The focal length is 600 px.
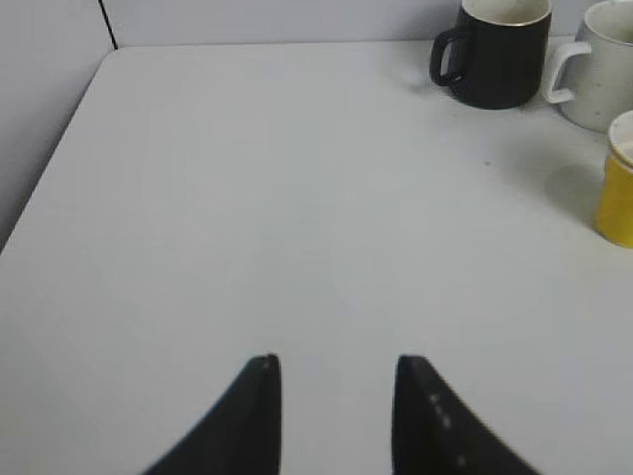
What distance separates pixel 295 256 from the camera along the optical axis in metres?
0.457

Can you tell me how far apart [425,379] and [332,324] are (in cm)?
30.9

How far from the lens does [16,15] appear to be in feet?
1.775

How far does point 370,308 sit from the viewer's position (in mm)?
422

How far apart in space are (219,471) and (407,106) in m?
0.542

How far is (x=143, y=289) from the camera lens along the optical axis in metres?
0.440

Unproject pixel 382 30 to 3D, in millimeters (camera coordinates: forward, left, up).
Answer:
(669, -73, 229)

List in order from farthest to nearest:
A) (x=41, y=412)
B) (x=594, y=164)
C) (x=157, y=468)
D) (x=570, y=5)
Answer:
1. (x=570, y=5)
2. (x=594, y=164)
3. (x=41, y=412)
4. (x=157, y=468)

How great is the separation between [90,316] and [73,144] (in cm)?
20.8

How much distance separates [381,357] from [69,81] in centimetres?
44.1

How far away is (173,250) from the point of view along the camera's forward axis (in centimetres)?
46.6

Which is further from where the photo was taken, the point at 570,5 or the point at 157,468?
the point at 570,5

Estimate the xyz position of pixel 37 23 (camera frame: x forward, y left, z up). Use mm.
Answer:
(567, 258, 197)

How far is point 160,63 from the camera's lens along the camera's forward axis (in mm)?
657

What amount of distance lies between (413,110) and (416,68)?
0.075m

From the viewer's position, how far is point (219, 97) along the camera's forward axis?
1.997 ft

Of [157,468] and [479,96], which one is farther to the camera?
[479,96]

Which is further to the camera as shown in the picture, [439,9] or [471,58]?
[439,9]

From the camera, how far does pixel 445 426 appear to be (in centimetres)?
8.9

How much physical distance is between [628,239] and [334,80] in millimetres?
319

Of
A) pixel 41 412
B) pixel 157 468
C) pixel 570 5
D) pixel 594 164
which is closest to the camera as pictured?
pixel 157 468

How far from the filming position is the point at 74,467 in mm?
352

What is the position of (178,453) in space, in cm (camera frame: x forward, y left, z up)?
(8.2, 1.9, -2.9)
